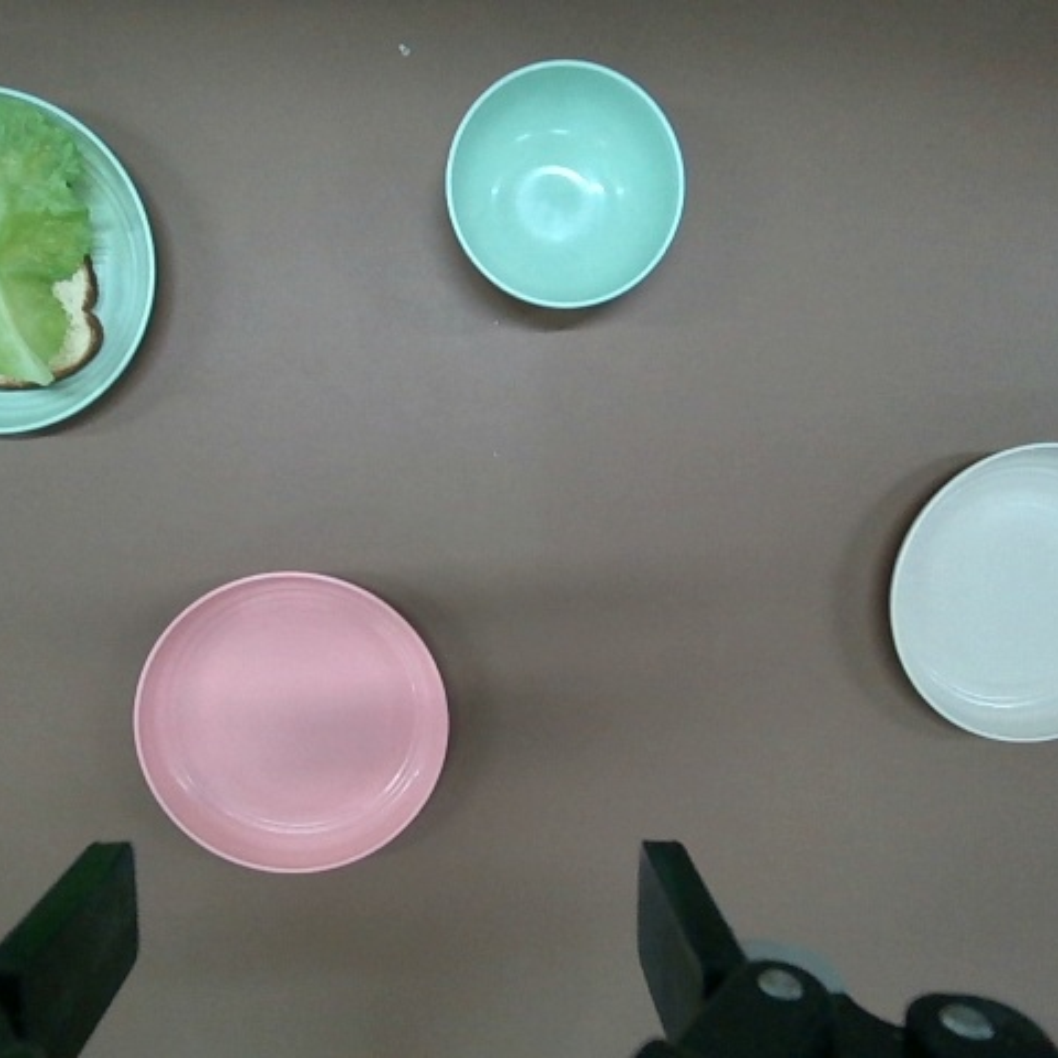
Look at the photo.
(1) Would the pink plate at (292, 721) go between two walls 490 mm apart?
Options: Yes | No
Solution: Yes
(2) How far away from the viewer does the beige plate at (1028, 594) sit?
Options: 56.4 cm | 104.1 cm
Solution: 56.4 cm
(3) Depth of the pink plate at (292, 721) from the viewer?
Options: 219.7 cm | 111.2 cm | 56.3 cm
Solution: 56.3 cm
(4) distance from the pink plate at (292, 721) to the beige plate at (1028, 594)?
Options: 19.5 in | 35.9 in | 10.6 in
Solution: 19.5 in
